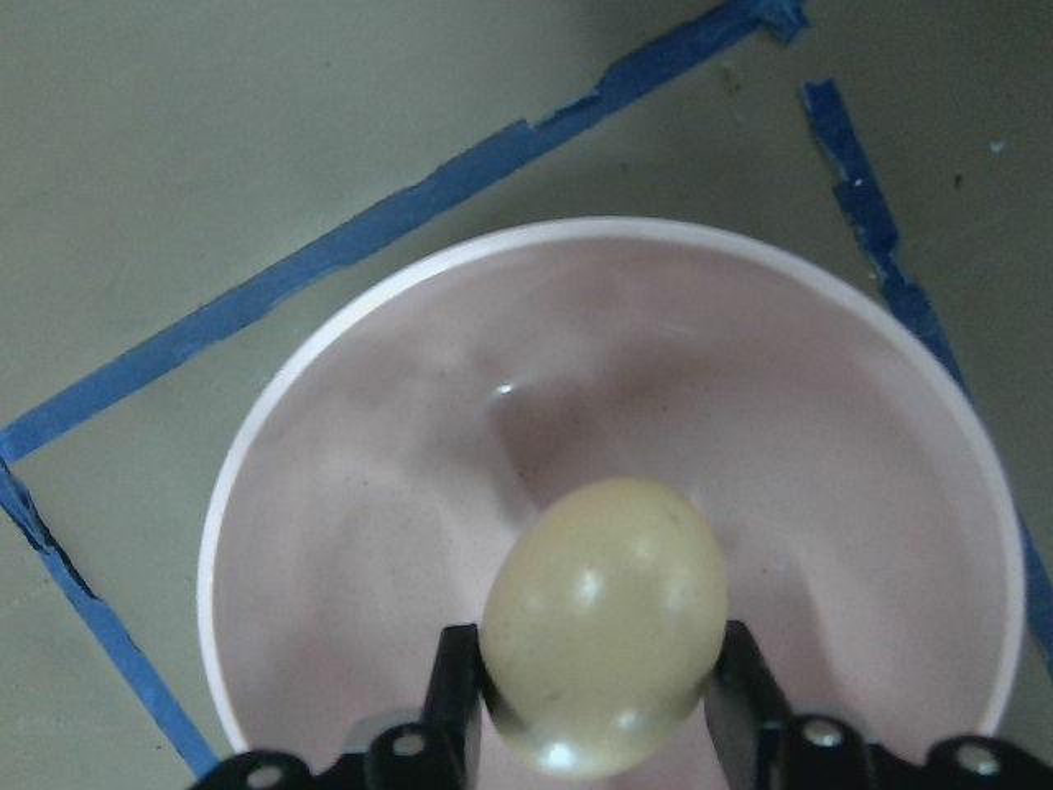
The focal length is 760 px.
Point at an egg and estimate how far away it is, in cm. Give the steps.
Location: (604, 616)
Edges: (493, 582), (709, 672)
Apparent size = √((709 − 493)² + (672 − 582)²) = 234 px
Physical size ≈ 4.5 cm
Depth = focal length × physical size / apparent size = 760 × 4.5 / 234 = 14.6 cm
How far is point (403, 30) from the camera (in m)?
0.198
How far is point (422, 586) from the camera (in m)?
0.215
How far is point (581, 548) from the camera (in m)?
0.147
